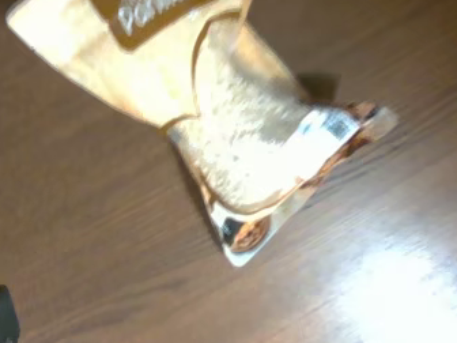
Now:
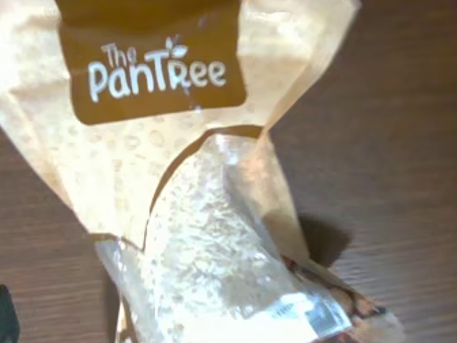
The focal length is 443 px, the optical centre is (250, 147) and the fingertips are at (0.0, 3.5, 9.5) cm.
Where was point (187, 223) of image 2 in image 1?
[221, 102]
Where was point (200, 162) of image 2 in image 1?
[211, 47]
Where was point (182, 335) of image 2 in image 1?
[250, 180]
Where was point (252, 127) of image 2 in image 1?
[234, 8]
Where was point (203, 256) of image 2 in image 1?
[240, 121]
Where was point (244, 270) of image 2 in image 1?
[271, 118]
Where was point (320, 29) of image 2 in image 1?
out of view
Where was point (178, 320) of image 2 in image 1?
[243, 171]
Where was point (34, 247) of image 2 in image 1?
[125, 171]
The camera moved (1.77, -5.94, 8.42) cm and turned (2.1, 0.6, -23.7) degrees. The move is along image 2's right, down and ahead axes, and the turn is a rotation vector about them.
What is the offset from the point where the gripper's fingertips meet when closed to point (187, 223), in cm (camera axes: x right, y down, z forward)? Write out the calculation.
In image 1: (221, 102)
Lens distortion: small
Without the rotation = (221, 102) rotated by (-2.1, -0.6, 23.7) degrees = (234, 109)
Disparity in y = 109 - 223 = -114 px
Pixels from centre = 109 - 147 = -38 px
Depth = (focal length · move down - pixels from centre · move ahead) / disparity = (443 · (-5.94) - (-38) · 8.42) / (-114) = (-2631.42 - (-319.96)) / (-114) = -2311.46 / (-114) = 20.3 cm
Right of the camera = (x - centre x) · depth / focal length = (187 - 250) · 20.3 / 443 = -2.9 cm
Down from the camera = (y - centre y) · depth / focal length = (223 - 147) · 20.3 / 443 = 3.5 cm
Offset = (right, down, depth) - fingertips = (-2.9, 3.5, 20.3) - (0.0, 3.5, 9.5) = (-2.9, 0.0, 10.8) cm
Between the fingers? no
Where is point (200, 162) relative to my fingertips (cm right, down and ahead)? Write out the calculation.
In image 1: (211, 47)
Lens distortion: small
Without the rotation = (211, 47) rotated by (-2.1, -0.6, 23.7) degrees = (247, 55)
Disparity in y = 55 - 162 = -107 px
Pixels from centre = 55 - 147 = -92 px
Depth = (focal length · move down - pixels from centre · move ahead) / disparity = (443 · (-5.94) - (-92) · 8.42) / (-107) = (-2631.42 - (-774.64)) / (-107) = -1856.78 / (-107) = 17.4 cm
Right of the camera = (x - centre x) · depth / focal length = (200 - 250) · 17.4 / 443 = -2.0 cm
Down from the camera = (y - centre y) · depth / focal length = (162 - 147) · 17.4 / 443 = 0.6 cm
Offset = (right, down, depth) - fingertips = (-2.0, 0.6, 17.4) - (0.0, 3.5, 9.5) = (-2.0, -2.9, 7.9) cm
Between the fingers? no
